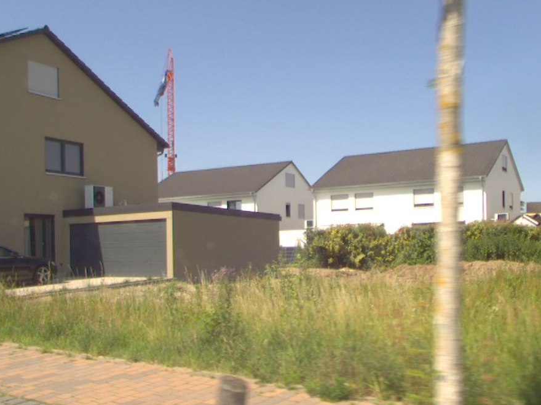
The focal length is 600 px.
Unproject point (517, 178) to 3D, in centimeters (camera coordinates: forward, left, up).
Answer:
(5257, -2143, 193)

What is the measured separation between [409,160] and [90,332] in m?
44.4

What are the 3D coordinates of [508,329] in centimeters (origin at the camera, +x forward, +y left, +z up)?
(750, -299, -155)

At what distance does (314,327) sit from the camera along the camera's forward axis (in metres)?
6.84

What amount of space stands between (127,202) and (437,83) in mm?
25199

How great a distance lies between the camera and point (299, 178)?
6117 cm

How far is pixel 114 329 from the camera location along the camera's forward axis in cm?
863

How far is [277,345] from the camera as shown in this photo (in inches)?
278

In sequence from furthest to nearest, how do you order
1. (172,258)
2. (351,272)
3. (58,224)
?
1. (351,272)
2. (58,224)
3. (172,258)

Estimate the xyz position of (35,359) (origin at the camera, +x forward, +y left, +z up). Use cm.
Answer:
(774, 306, -197)

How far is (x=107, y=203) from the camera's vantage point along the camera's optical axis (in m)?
24.7

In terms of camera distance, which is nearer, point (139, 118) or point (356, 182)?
point (139, 118)

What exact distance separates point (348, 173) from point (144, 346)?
44.6m

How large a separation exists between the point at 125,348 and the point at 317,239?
27.4 m

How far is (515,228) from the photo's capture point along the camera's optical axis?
2961cm

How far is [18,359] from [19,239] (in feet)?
50.5

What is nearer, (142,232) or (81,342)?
(81,342)

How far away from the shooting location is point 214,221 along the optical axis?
22.9 metres

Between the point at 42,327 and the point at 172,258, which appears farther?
the point at 172,258

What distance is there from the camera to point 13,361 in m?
7.67

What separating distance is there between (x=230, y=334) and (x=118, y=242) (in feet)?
51.7

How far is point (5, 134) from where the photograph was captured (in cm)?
2188

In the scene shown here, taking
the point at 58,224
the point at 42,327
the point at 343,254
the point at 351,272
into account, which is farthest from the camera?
the point at 343,254
